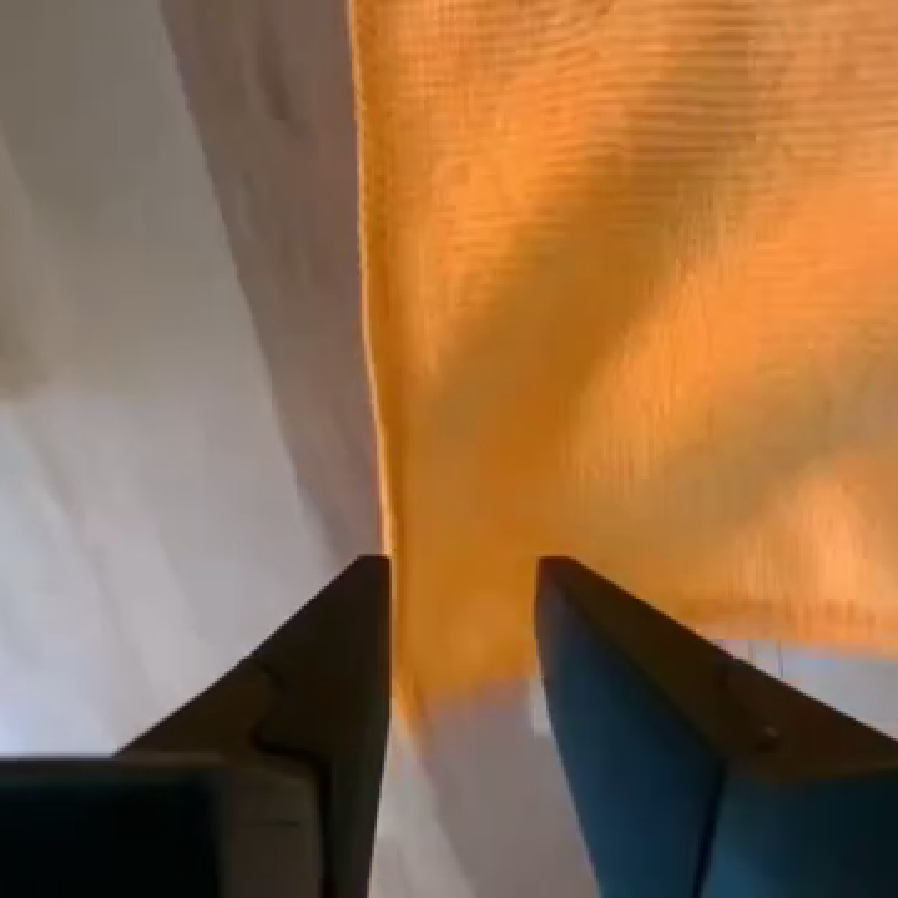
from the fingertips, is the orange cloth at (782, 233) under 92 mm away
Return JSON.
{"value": true}
